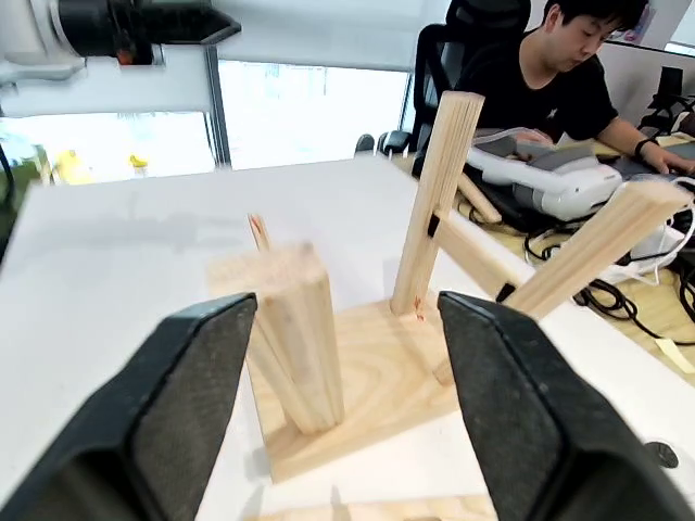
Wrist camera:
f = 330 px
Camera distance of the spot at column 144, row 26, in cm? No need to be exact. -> Looks like 26 cm.
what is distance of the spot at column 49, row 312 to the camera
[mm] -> Maybe 370 mm.
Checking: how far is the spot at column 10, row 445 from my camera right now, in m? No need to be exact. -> 0.26 m from the camera.
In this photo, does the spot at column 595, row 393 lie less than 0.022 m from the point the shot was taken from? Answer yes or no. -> No
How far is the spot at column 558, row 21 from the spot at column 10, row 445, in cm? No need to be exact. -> It's about 135 cm.
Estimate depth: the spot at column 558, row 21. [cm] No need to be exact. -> The spot at column 558, row 21 sits about 89 cm away.
